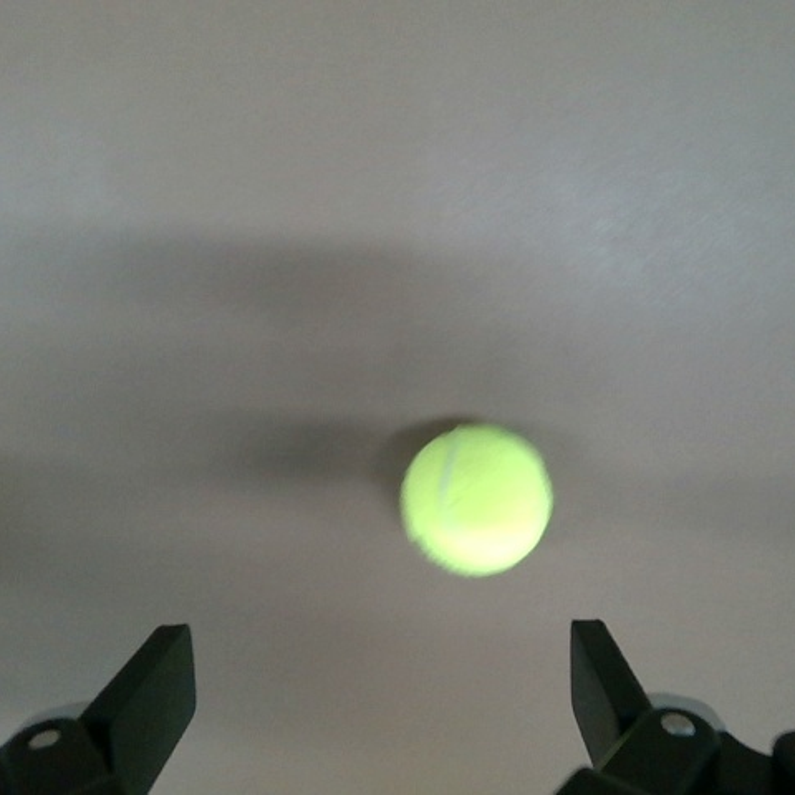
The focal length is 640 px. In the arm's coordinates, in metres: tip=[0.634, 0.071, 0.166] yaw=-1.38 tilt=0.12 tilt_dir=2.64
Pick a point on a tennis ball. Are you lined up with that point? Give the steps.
Tennis ball: pixel (477, 492)
Going straight down, the gripper lands at: (418, 479)
Offset right in the picture ≈ 0.026 m
Offset up in the picture ≈ -0.002 m
Picture right, in the arm's axes = (cos(yaw), sin(yaw)) = (cos(-1.38), sin(-1.38)) = (0.190, -0.982)
Picture up, in the arm's axes = (-sin(yaw), cos(yaw)) = (0.982, 0.190)
Move = offset right × picture right + offset up × picture up = 0.026 × (0.190, -0.982) + (-0.002) × (0.982, 0.190) = (0.003, -0.026) m
New position = tip + move = (0.634, 0.071) + (0.003, -0.026) = (0.637, 0.045) m
Length of the move = √(0.003² + (-0.026)²) = 0.026 m
Lined up (within 0.02 m)? 0.026 ≥ 0.02, so no
